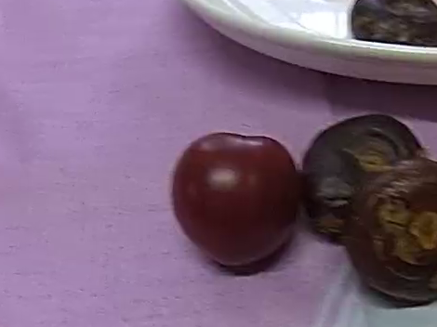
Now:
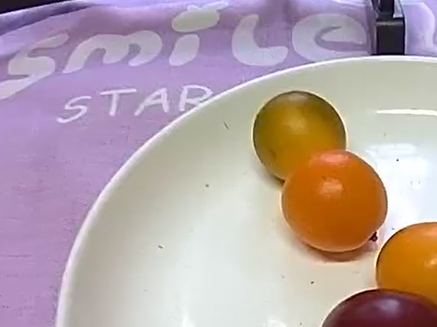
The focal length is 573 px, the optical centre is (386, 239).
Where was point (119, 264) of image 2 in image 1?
out of view
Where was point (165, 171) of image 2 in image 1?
out of view
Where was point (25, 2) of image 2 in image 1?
out of view
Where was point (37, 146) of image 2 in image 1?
out of view
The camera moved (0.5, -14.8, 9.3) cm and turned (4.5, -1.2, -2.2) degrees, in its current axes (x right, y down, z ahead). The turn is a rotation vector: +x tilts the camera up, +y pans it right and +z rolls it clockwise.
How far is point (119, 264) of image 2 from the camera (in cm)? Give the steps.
In image 1: out of view, so can't triangulate
Depth by eye ≈ 19.2 cm
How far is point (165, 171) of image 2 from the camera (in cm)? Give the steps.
In image 1: out of view, so can't triangulate
Depth by eye ≈ 21.9 cm
